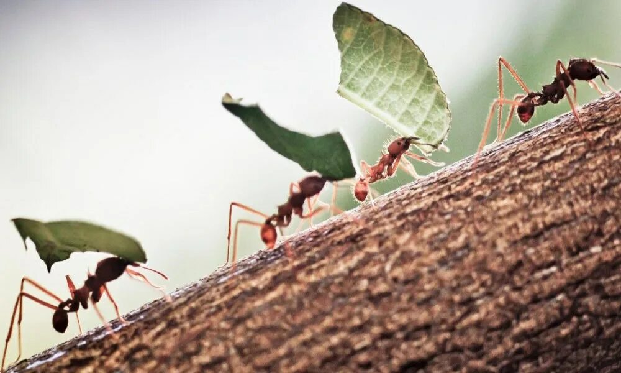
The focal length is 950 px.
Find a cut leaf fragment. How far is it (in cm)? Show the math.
Pixel: (76, 240)
Edges: (17, 230), (144, 251)
Size in the image = sqrt((144 - 17)^2 + (251 - 230)^2) = 129 px
True size ≈ 1.3 cm
Depth = focal length * true size / size in the image = 950 * 1.3 / 129 = 9.6 cm
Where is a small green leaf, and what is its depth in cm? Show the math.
Pixel: (297, 143)
Edges: (222, 104), (355, 173)
Size in the image = sqrt((355 - 222)^2 + (173 - 104)^2) = 150 px
True size ≈ 1.4 cm
Depth = focal length * true size / size in the image = 950 * 1.4 / 150 = 8.9 cm
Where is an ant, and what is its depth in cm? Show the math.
Pixel: (282, 212)
Edges: (226, 245), (335, 182)
Size in the image = sqrt((335 - 226)^2 + (245 - 182)^2) = 126 px
True size ≈ 1.4 cm
Depth = focal length * true size / size in the image = 950 * 1.4 / 126 = 10.6 cm
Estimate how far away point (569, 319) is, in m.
0.08
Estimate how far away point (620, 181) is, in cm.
8.7
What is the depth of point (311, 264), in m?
0.09
